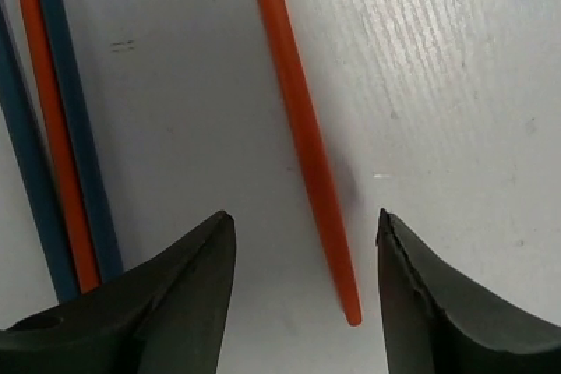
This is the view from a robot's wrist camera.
Q: lateral offset of the orange knife seen at (x=277, y=56) from the gripper fingers in millimetres? No need to be exact. Return JSON. Use signs: + is left.
A: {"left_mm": 8}
Q: How much approach distance remains between the fingertips and the orange knife seen at (x=277, y=56) in millimetres? No need to be exact. Return JSON.
A: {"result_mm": 35}
